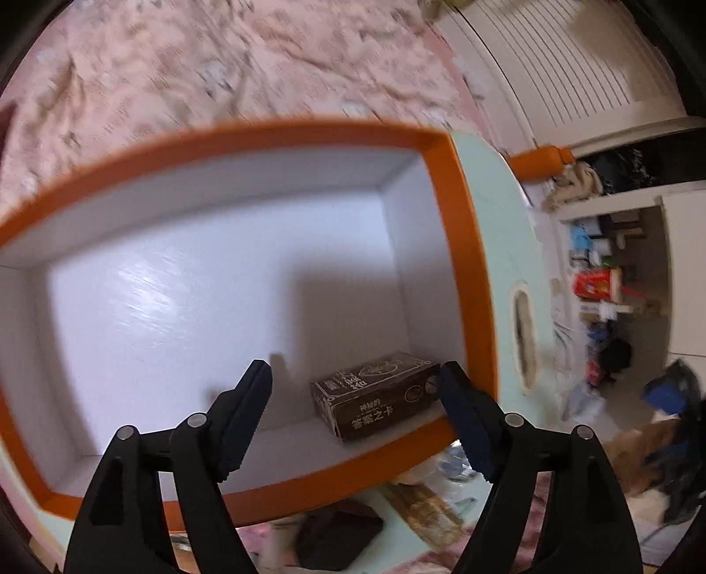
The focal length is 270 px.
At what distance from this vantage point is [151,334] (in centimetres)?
11.0

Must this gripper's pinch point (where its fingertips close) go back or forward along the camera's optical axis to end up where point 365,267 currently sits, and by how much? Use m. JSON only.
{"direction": "forward", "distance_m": 0.021}

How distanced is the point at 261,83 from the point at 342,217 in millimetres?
336

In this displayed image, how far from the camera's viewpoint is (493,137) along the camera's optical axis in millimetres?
577

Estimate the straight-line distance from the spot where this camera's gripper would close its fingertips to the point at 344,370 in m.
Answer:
0.013

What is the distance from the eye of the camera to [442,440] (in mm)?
97

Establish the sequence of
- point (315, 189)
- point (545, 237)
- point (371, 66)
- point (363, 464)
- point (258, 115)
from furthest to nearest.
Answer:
1. point (545, 237)
2. point (371, 66)
3. point (258, 115)
4. point (315, 189)
5. point (363, 464)

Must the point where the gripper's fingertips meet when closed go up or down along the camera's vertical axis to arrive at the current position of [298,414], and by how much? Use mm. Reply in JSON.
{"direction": "down", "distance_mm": 32}

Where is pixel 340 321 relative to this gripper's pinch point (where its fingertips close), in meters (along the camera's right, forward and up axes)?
(-0.006, 0.016, 0.020)

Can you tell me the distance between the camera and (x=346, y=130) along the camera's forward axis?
84mm

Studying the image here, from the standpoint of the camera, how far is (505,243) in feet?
0.657

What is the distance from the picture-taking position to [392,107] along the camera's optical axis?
389 mm

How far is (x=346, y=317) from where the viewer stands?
0.484 feet

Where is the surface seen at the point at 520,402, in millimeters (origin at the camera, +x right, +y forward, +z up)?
(163, 210, -105)

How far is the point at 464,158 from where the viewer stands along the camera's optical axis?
0.613 ft

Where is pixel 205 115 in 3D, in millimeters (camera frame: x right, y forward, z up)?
(-177, 239, 217)

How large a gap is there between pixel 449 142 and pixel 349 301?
0.313 ft

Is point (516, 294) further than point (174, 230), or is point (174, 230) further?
point (516, 294)

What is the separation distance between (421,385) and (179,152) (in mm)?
134

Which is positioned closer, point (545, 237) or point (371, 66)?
point (371, 66)

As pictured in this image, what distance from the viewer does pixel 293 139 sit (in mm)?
83

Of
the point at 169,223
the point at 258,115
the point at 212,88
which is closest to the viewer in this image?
the point at 169,223

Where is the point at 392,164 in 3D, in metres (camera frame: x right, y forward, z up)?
(0.019, 0.117, 0.062)

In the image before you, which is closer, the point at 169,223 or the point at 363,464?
the point at 363,464

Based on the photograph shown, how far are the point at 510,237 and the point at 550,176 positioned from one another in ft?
1.581

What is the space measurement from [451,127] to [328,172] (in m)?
0.390

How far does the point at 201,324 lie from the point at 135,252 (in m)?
0.054
